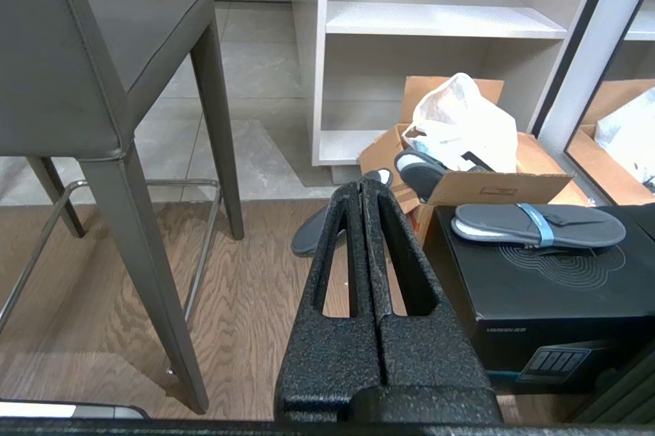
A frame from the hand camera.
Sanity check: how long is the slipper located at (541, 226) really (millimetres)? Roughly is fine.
286
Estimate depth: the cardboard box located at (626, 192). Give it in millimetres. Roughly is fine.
854
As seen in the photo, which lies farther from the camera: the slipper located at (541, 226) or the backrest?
slipper
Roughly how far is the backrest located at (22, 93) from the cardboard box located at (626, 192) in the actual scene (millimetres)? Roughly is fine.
1015
